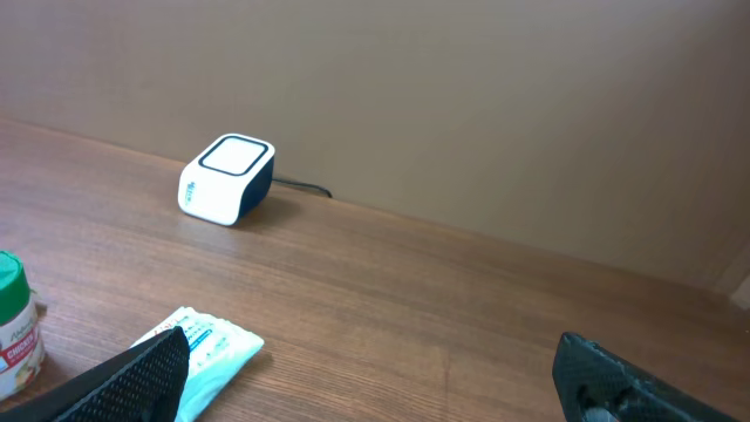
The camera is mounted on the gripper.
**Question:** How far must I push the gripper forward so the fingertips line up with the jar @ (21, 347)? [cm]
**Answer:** Roughly 10.8 cm

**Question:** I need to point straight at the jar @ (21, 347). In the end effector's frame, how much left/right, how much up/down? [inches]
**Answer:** Left by 8.8 in, down by 4.3 in

